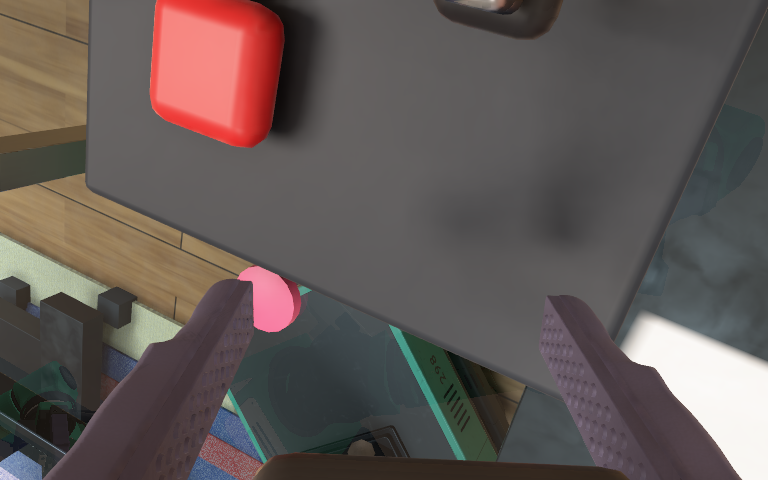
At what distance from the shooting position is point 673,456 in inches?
3.92

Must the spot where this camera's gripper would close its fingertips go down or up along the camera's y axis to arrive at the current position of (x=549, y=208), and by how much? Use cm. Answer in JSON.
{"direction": "up", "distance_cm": 3.1}

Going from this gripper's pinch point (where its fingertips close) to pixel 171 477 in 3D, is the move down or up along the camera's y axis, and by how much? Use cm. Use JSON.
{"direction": "down", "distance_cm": 2.0}

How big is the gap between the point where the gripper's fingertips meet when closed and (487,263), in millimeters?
51

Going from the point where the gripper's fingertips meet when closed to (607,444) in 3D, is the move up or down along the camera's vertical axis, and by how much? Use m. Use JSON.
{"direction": "down", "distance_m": 0.019}

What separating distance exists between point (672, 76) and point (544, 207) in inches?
2.06

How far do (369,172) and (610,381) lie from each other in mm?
118

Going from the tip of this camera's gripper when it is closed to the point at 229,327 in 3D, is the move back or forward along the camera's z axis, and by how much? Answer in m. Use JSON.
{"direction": "back", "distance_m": 0.027}

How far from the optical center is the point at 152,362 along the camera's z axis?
4.73 inches

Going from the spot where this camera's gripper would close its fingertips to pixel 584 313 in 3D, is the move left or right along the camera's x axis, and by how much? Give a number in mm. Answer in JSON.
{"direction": "right", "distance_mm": 48}

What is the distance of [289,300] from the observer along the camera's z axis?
0.261 metres

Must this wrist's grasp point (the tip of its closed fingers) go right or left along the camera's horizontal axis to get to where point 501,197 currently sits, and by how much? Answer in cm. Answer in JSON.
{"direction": "right", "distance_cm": 3.5}

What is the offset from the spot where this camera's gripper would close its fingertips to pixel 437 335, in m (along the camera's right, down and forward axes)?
(0.016, 0.015, 0.055)

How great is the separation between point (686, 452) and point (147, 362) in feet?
0.334

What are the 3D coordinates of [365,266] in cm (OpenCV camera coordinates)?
(-0.7, 1.0, 22.6)

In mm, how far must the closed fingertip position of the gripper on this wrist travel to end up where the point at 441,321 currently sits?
56

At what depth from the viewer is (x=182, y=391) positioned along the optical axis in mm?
112

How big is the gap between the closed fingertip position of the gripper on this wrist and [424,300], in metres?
0.054

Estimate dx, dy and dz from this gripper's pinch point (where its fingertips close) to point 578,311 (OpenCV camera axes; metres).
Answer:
(0.046, -0.003, -0.014)

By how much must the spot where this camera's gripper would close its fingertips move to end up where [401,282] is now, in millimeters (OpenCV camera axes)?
(3, -5, 54)
